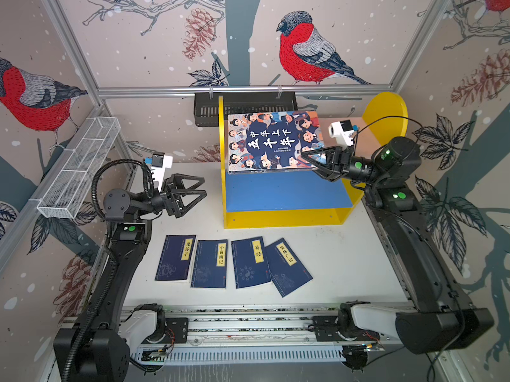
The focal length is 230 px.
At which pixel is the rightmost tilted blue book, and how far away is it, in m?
(286, 269), 0.858 m
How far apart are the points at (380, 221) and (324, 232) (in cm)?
48.9
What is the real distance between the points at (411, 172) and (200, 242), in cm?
72.4
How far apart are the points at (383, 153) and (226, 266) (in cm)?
62.9
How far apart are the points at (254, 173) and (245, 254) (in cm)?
43.7
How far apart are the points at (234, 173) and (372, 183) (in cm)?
32.2
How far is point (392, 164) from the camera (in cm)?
47.5
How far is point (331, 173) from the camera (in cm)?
53.0
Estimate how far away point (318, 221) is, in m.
0.988
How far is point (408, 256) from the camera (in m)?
0.445
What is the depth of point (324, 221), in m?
0.990
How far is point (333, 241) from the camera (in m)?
0.951
